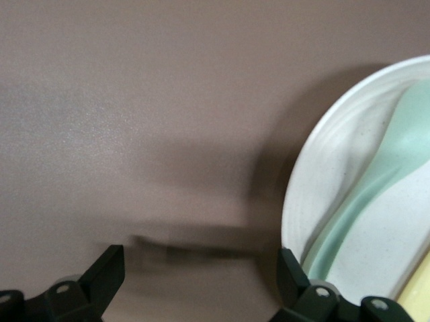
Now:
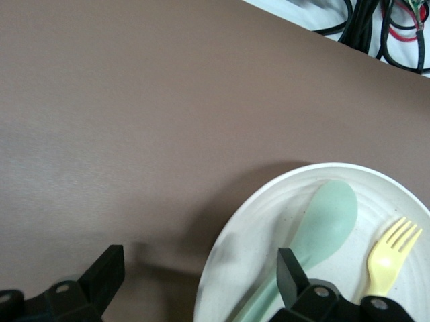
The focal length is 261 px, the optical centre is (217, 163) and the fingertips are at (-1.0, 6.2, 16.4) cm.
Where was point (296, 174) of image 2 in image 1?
[371, 81]
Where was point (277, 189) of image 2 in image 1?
[352, 101]
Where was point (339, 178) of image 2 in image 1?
[428, 77]
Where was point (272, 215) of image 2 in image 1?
[348, 130]
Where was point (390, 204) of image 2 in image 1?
out of view
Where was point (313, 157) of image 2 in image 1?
[393, 53]
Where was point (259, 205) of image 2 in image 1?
[334, 121]
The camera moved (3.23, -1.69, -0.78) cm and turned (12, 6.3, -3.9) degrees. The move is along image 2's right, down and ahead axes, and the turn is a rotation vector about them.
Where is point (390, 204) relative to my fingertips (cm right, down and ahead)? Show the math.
In image 1: out of view, so can't triangulate
Depth ≈ 20.7 cm
Right of the camera ≈ 13.9 cm
Down from the camera ≈ 3.3 cm
From the fingertips = (right, down, depth) - fingertips = (13.9, 3.3, 20.7) - (-1.0, 6.2, 16.4) = (14.9, -2.9, 4.3) cm
Between the fingers? no
